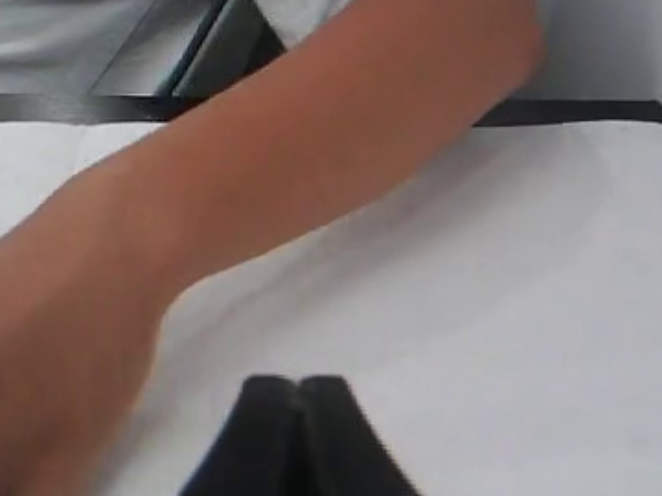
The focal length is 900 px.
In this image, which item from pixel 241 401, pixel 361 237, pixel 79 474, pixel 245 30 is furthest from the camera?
pixel 245 30

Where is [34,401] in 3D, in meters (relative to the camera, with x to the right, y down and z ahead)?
(-0.092, 0.048, 0.282)

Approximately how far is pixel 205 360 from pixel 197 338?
0.045ft

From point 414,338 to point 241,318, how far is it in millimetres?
75

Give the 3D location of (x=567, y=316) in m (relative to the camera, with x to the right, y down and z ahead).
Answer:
(0.107, 0.031, 0.415)

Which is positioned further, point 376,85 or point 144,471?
point 376,85

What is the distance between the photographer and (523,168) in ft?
1.751

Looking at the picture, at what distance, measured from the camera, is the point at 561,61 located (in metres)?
0.806

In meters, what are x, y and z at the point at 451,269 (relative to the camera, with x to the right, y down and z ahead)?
(0.058, 0.010, 0.440)

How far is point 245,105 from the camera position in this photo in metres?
0.358

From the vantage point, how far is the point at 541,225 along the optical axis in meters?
0.481

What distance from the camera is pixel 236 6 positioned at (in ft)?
2.065

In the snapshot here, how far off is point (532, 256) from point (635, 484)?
14.5cm

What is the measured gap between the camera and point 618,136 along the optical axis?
0.580m

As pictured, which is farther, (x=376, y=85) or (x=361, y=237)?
(x=361, y=237)

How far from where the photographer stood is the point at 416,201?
1.609 feet

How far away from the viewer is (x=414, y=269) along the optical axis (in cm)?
43.7

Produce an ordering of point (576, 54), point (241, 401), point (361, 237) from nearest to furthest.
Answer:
point (241, 401) → point (361, 237) → point (576, 54)

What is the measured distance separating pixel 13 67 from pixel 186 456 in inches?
16.02

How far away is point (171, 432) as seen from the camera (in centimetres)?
33.5

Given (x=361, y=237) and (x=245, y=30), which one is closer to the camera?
(x=361, y=237)

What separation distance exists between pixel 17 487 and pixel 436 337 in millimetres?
186

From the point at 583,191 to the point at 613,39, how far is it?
0.242 metres
